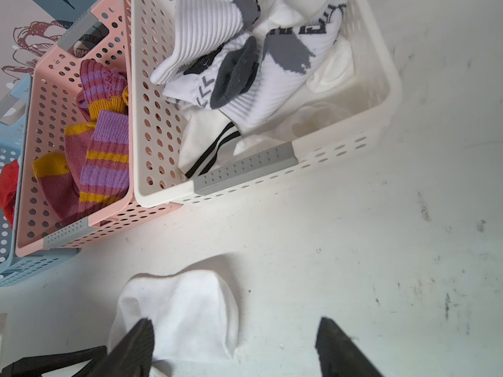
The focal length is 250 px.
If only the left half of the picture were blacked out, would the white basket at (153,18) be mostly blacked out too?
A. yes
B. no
A
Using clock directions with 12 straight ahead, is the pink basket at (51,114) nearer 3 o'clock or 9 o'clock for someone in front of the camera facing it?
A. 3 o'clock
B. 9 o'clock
A
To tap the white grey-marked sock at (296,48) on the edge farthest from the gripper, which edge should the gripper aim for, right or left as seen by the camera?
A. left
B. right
B
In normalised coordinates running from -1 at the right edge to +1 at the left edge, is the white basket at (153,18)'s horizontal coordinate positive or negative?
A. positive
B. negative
A
